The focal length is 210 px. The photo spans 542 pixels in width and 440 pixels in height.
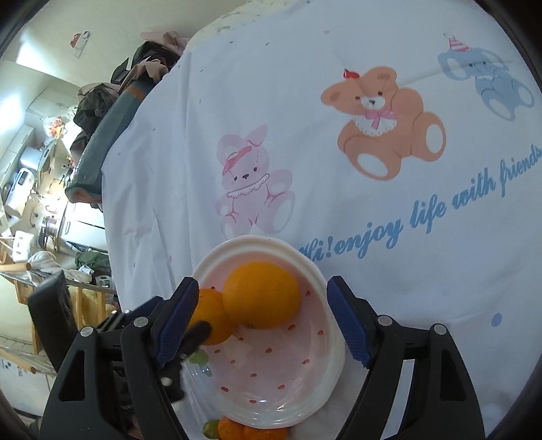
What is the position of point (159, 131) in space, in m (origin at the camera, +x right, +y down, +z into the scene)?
(-0.250, -0.227, 0.421)

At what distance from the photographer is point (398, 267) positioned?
4.94 inches

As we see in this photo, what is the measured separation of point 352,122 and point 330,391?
9.05 inches

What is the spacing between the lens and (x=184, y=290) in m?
0.098

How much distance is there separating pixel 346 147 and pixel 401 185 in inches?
2.44

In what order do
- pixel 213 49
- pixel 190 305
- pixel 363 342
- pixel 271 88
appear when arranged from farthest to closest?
1. pixel 213 49
2. pixel 271 88
3. pixel 190 305
4. pixel 363 342

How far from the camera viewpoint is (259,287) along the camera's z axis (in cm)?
15.0

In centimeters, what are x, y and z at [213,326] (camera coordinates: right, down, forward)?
(-4.5, 9.0, 16.8)

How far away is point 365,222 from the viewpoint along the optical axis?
0.490 ft

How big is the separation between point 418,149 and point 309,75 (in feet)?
0.553

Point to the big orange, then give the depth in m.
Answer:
[260,294], 0.149 m

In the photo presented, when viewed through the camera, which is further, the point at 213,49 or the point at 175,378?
the point at 213,49

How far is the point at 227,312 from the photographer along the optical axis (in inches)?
6.56

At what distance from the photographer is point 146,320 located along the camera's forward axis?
7.2 centimetres

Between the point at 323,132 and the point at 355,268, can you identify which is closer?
the point at 355,268

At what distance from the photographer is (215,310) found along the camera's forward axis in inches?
6.79

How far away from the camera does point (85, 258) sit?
1.585 meters

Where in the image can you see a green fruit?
[212,427]

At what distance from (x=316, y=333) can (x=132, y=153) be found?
19.79 inches
